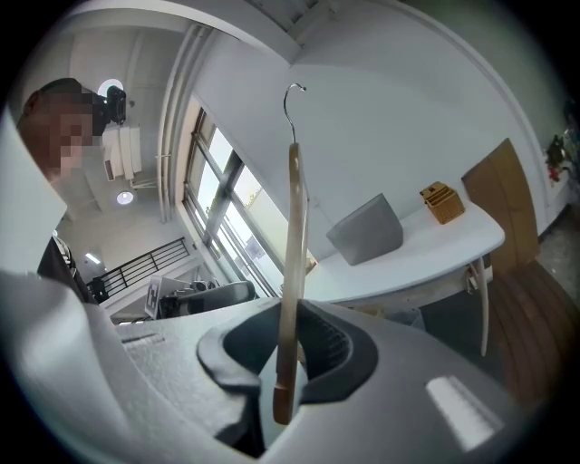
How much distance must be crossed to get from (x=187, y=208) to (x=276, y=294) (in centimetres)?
447.0

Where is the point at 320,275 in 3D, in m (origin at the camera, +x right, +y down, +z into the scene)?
(0.227, 0.337, 0.996)

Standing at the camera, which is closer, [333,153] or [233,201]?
[333,153]

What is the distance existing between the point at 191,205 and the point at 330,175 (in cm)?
483.5

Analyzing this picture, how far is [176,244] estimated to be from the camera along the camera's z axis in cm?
454.1

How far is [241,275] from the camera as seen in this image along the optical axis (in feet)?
11.336

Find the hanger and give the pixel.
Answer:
(291, 236)

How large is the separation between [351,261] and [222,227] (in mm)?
3108

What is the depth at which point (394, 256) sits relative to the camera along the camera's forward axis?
0.521 metres

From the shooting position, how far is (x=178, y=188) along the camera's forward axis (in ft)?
12.767

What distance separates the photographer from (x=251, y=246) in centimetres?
271.4

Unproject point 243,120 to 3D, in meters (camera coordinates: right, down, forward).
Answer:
(-0.575, -1.344, 1.361)

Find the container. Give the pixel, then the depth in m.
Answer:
(365, 229), 0.607 m

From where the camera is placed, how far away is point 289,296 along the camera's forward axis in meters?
0.099

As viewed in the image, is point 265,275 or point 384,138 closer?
point 384,138

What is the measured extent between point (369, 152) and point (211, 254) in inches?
191.38

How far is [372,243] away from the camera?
61.5 cm

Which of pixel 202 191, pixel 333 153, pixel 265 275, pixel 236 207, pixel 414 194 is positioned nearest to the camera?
pixel 414 194

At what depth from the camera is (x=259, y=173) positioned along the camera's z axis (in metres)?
1.505
